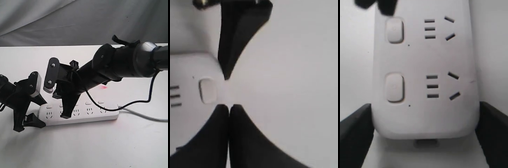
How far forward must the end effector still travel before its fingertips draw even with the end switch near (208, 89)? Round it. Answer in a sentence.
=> Projected onto the approach axis, the distance from the fingertips to the end switch near (208, 89) comes to 0.06 m.
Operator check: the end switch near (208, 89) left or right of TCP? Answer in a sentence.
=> The end switch near (208, 89) is positioned to the gripper's left.
